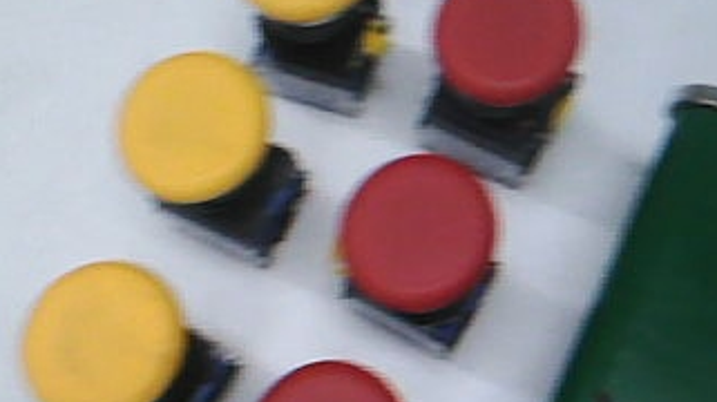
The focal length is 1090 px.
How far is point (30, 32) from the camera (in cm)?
35.7
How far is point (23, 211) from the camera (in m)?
0.341
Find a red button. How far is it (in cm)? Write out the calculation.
Position in the image: (508, 21)
Edge pixels: (440, 10), (575, 56)
Apparent size = √((575 − 440)² + (56 − 10)²) = 143 px
True size ≈ 3.5 cm
Distance from the camera = focal length × true size / apparent size = 1090 × 3.5 / 143 = 26.7 cm
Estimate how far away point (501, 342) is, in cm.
32.5
